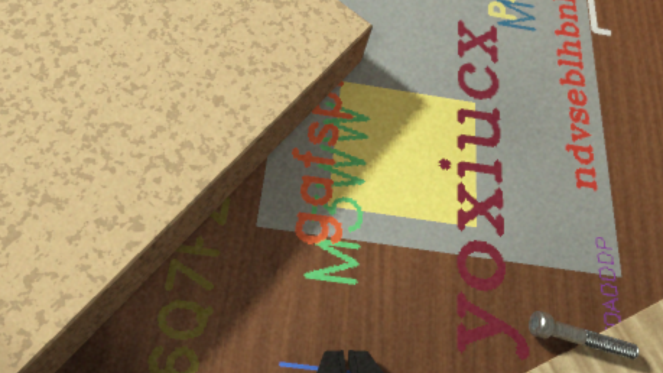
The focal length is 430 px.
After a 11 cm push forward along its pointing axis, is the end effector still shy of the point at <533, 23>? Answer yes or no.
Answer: no
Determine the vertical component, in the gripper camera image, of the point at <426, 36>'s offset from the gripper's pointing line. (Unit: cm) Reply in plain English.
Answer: 12.5 cm up.
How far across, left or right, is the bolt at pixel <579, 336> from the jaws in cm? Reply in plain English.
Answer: Close to 8.4 cm right.
